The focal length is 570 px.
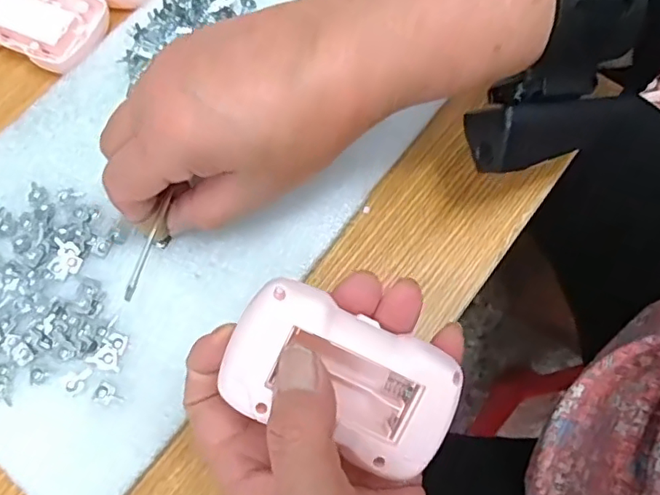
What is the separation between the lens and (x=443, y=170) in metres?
0.316

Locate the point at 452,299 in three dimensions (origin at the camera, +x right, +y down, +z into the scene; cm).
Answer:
(6.1, 2.6, 28.7)

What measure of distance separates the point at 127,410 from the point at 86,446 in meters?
0.023

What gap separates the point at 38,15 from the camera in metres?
0.342

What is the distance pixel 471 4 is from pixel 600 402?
0.259 meters

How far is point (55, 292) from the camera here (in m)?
0.276

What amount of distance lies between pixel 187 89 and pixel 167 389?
0.136m

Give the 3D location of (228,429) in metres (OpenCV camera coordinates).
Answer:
(-0.039, 0.071, 0.218)

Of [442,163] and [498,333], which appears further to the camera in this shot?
[498,333]

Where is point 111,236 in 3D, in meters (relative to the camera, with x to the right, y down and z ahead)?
(-0.112, -0.006, 0.288)

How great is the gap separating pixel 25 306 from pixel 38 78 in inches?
5.92

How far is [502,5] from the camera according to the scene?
0.216 m

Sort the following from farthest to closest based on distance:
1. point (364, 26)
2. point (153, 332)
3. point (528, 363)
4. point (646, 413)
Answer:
point (528, 363) > point (646, 413) > point (153, 332) > point (364, 26)

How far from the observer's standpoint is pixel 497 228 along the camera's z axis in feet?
0.992

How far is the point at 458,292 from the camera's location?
288 millimetres

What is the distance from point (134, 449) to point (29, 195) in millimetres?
148

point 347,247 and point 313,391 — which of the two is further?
point 347,247

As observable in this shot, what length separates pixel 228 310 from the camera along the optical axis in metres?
0.277

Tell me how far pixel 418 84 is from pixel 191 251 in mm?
139

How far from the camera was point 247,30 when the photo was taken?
234 millimetres

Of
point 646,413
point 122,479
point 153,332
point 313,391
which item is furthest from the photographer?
point 646,413

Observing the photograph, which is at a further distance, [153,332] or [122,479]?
[153,332]

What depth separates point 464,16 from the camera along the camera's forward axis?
0.706 feet
